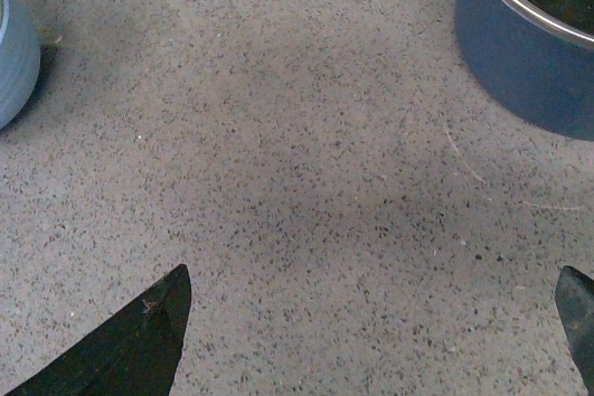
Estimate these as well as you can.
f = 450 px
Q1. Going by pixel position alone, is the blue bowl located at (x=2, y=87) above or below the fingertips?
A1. Above

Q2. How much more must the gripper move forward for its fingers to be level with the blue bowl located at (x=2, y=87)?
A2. 0.190 m

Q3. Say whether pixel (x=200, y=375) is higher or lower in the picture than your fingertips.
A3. Lower

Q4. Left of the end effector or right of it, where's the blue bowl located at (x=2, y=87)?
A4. Left

